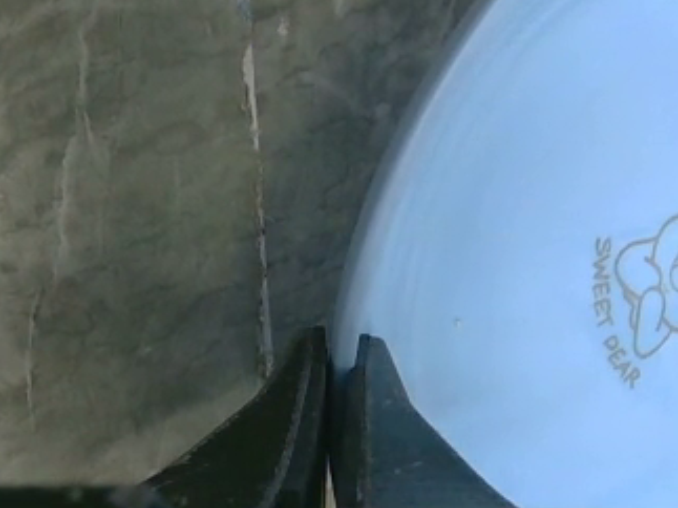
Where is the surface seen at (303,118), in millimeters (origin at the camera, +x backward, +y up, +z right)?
(-178, 29, -8)

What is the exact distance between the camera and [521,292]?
0.554ft

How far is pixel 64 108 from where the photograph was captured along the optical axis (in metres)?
0.151

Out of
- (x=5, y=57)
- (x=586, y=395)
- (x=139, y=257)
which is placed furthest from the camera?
(x=586, y=395)

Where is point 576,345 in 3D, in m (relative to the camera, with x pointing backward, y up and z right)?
(-0.183, -0.021, 0.053)

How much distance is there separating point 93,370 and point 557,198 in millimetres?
99

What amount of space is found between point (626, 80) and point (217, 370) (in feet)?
0.347

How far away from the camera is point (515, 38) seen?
14.4 cm

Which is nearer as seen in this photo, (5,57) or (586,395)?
(5,57)

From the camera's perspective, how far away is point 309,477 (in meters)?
0.085

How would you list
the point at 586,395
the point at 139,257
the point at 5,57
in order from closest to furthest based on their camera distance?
the point at 5,57, the point at 139,257, the point at 586,395

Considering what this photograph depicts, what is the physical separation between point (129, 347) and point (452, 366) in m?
0.066

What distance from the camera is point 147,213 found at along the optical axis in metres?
0.164

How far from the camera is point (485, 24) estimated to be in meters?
0.131

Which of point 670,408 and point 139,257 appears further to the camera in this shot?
point 670,408

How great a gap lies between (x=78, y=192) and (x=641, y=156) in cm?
11.4

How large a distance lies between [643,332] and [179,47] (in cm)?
12.2

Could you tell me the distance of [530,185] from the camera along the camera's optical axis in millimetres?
160

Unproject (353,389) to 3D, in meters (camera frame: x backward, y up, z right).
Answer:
(-0.114, -0.019, 0.002)

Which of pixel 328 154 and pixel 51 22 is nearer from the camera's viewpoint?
pixel 51 22

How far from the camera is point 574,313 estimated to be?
0.179 metres

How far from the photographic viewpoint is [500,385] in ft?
0.572
